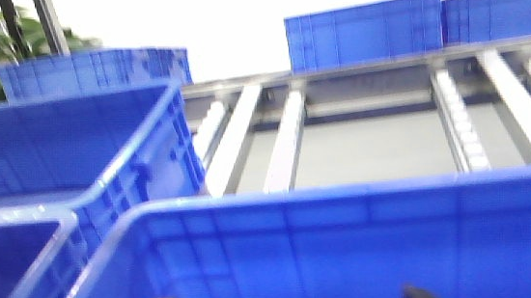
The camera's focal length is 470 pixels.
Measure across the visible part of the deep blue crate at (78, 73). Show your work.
Real size ~ 71.2 cm
Edge pixels: (1, 81), (187, 61)
Size in pixels = sqrt((187 - 1)**2 + (81 - 61)**2) = 187 px
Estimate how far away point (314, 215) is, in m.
0.402
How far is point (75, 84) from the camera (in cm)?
153.7
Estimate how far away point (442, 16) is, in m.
1.655
